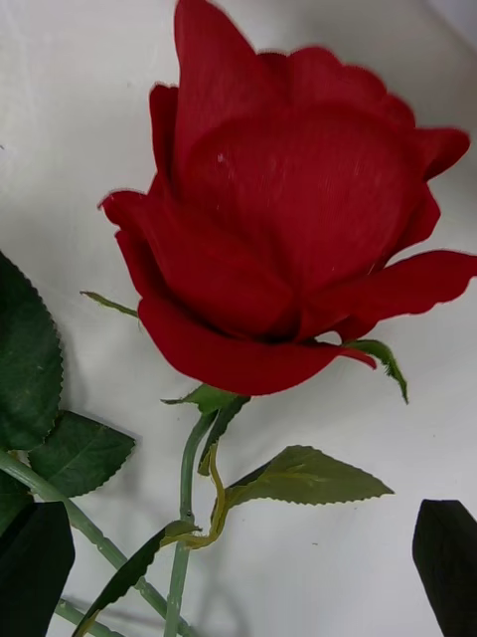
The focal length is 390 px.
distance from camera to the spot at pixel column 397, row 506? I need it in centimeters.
18.4 cm

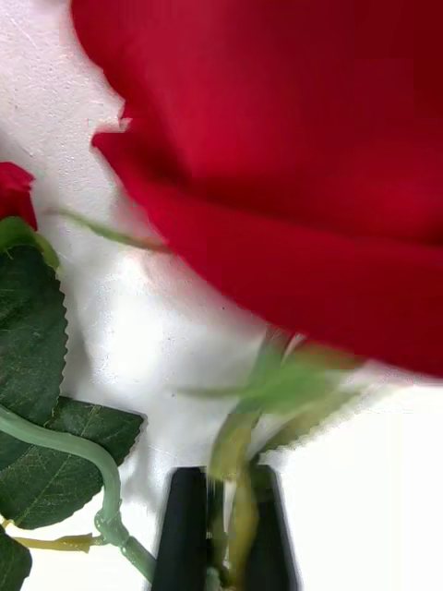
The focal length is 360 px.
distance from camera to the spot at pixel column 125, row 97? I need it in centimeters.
7.5 cm

